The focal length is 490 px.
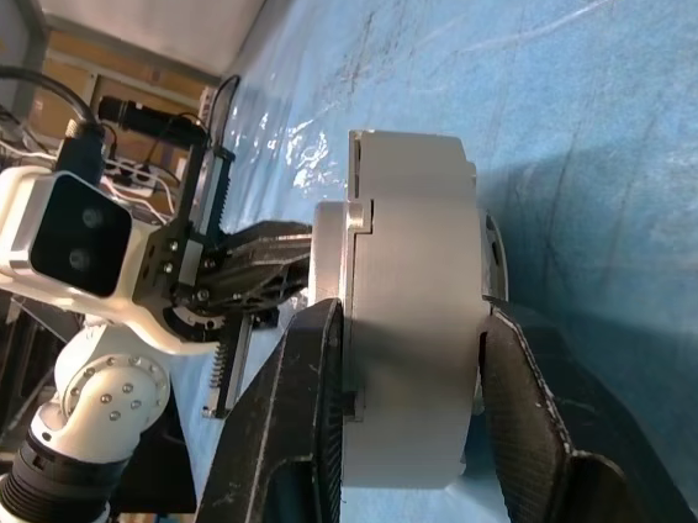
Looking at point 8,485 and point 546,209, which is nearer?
point 546,209

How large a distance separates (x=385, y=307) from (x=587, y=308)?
52 mm

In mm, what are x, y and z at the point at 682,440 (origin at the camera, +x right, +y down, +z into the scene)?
(60, 32, 86)

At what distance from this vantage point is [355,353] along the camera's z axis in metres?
0.092

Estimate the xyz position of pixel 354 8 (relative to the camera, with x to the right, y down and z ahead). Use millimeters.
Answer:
(4, -182, 350)

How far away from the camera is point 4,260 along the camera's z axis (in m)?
0.173

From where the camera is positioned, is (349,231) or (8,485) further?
(8,485)

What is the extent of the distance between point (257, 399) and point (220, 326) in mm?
161

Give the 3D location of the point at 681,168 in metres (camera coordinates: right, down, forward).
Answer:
(0.068, -0.019, 0.098)

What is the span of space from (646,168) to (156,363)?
0.272 m

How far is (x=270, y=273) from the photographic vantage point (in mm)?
175

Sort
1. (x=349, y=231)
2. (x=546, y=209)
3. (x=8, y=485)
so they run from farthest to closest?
(x=8, y=485), (x=546, y=209), (x=349, y=231)

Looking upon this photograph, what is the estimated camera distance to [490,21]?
0.591 ft

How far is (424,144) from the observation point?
114 millimetres

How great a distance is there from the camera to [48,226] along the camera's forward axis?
0.179 meters

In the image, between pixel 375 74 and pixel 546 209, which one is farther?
pixel 375 74

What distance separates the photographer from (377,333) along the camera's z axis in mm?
92

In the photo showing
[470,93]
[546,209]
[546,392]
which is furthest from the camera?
[470,93]

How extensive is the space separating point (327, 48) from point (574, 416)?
37.9 centimetres

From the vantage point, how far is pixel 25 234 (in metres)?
0.175

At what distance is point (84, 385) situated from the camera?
0.276 meters

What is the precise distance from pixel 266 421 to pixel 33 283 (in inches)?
6.15

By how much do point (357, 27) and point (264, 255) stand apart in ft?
0.729
